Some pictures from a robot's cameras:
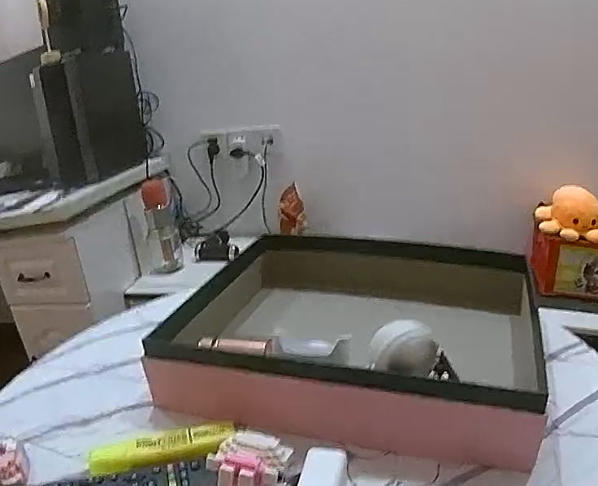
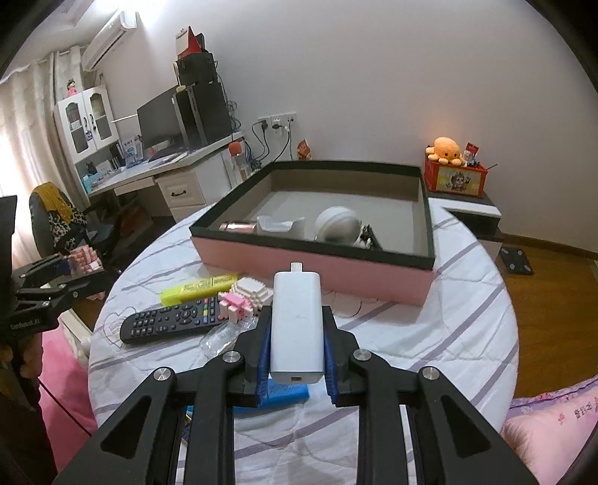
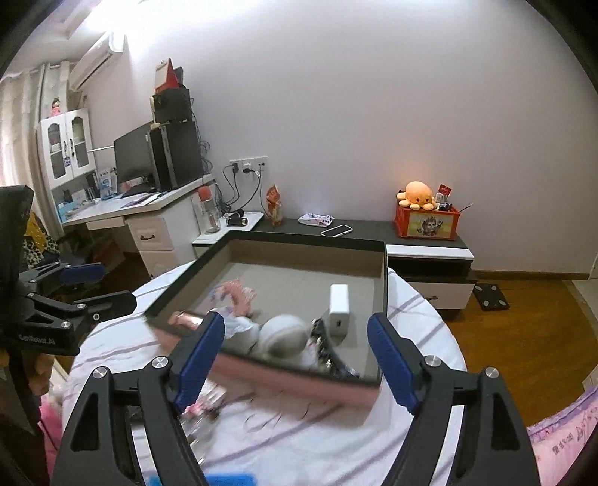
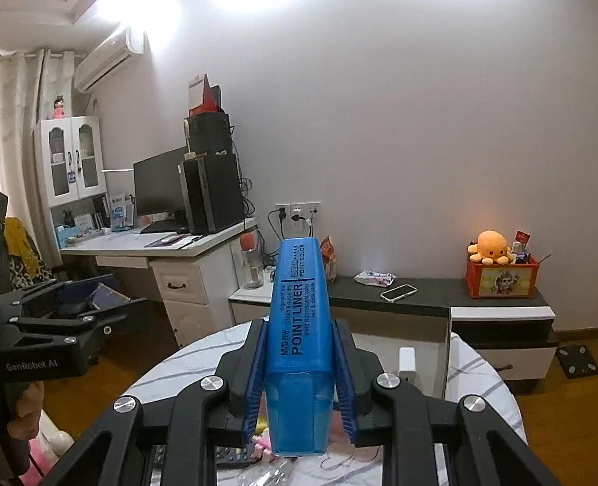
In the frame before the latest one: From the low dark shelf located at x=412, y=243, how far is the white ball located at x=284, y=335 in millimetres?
1025mm

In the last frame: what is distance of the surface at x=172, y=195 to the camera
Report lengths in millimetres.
1570mm

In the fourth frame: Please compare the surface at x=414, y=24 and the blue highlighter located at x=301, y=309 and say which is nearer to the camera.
The blue highlighter located at x=301, y=309

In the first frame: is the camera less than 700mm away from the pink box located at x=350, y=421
Yes

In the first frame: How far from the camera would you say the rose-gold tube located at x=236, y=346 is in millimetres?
349mm

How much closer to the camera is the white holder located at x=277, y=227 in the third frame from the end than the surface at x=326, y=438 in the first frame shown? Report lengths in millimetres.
68mm

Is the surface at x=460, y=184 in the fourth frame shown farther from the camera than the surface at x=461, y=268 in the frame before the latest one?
Yes

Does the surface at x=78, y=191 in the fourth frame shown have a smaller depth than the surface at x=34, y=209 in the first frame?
No

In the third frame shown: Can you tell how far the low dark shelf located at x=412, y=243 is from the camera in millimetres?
1028mm

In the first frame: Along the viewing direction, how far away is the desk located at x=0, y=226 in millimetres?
1118mm

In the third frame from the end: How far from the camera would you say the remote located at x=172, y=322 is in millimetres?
214mm

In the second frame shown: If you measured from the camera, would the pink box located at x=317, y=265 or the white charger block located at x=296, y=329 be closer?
The white charger block

